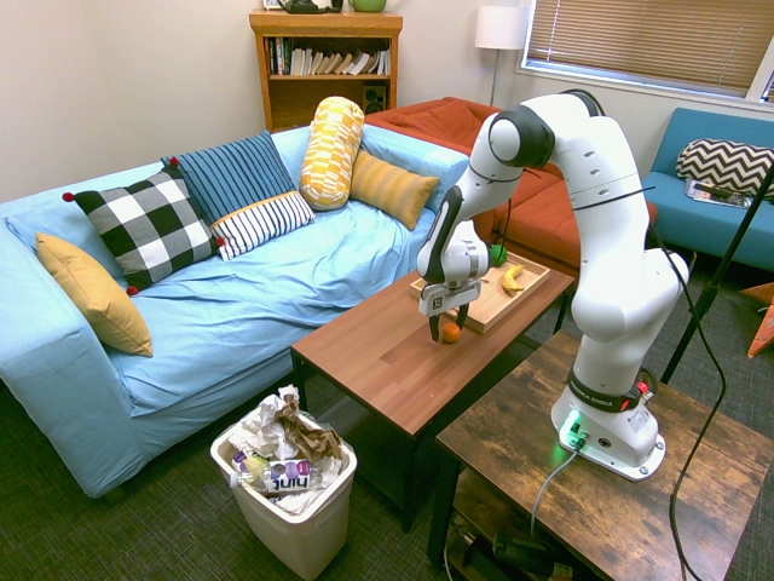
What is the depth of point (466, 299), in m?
1.324
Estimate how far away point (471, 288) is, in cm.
132.3
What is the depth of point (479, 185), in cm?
97.5
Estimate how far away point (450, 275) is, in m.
1.112
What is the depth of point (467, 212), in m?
1.007
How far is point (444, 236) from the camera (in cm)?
105.0
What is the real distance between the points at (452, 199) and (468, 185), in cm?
4.3
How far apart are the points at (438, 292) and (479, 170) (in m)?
0.377
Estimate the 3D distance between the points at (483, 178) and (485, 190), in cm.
2.5
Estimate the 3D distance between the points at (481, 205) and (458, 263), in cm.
16.4
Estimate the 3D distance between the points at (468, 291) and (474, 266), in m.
0.201
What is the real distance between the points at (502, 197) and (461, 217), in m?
0.093
